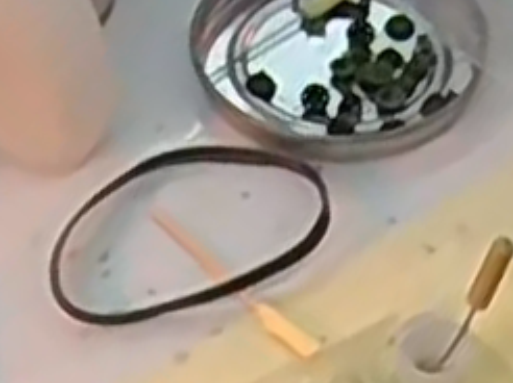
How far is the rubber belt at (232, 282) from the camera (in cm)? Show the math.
Opposite edges: (49, 268), (328, 191)
True span ~ 7.1 cm
Span in pixels = sqrt((328 - 49)**2 + (268 - 191)**2) = 289 px
Focal length ~ 1420 px
Depth = focal length * true span / span in pixels = 1420 * 7.1 / 289 = 34.9 cm
